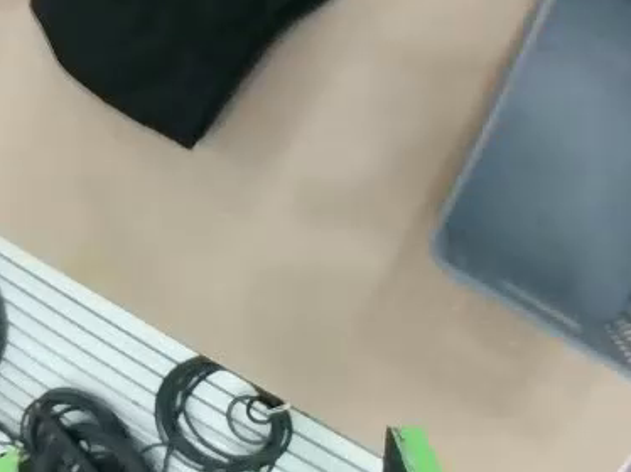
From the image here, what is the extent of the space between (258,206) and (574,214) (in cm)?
29.2

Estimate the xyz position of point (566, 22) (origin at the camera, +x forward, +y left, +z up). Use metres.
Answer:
(0.498, -0.226, 0.192)

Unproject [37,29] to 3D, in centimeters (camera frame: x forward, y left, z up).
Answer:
(57.0, 28.0, 22.2)

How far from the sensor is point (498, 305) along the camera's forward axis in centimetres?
55.4

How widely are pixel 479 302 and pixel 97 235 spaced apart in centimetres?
38.4

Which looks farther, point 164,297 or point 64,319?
point 64,319

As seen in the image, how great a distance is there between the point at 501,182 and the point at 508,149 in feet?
0.101

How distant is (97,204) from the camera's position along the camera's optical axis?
1.955 feet

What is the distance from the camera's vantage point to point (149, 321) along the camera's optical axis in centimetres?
61.0

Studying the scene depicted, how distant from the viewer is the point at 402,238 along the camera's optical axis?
557mm

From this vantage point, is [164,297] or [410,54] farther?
[164,297]

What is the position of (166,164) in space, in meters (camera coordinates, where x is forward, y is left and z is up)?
(0.578, 0.142, 0.071)

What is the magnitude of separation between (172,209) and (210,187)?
0.145 feet

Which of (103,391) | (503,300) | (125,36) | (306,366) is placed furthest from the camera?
(103,391)

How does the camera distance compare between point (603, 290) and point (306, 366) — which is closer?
point (603, 290)

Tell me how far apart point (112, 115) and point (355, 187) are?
24.7 cm

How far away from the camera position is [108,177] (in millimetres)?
588

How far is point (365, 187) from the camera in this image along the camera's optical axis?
554 millimetres

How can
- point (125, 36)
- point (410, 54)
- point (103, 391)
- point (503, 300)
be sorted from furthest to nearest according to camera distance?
point (103, 391) > point (410, 54) > point (125, 36) > point (503, 300)

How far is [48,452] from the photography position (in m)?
0.782

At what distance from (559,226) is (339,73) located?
239 millimetres

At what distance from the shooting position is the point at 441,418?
581mm

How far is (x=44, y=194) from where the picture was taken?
60.3 centimetres
